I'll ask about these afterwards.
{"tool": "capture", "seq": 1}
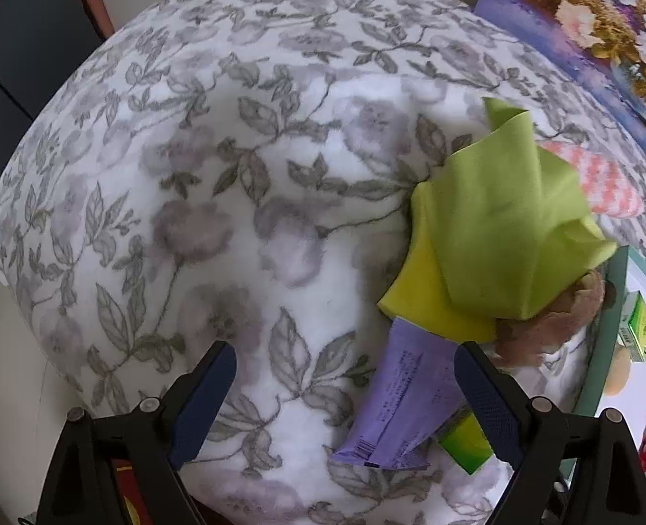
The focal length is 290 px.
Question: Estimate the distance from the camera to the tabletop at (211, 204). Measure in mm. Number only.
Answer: 195

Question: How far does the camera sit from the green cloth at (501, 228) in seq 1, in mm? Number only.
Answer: 129

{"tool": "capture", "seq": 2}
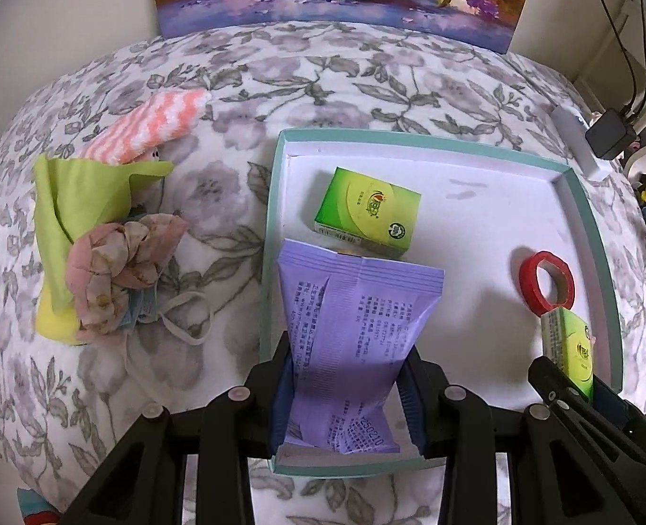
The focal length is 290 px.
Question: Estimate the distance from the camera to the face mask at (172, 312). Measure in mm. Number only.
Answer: 183

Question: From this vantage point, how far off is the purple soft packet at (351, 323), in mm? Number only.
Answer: 99

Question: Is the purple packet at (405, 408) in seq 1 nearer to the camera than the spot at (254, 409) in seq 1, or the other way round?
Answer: purple packet at (405, 408) in seq 1

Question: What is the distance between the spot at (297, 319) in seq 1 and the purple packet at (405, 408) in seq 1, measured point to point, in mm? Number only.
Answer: 84

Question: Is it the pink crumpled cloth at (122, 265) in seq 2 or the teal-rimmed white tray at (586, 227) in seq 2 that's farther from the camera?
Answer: teal-rimmed white tray

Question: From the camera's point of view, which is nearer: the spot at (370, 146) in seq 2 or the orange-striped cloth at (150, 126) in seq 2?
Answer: orange-striped cloth at (150, 126) in seq 2

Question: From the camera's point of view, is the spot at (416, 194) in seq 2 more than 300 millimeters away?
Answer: no

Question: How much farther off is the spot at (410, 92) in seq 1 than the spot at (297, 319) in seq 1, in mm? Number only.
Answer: 37

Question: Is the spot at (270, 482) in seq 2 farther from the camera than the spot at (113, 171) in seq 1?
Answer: no

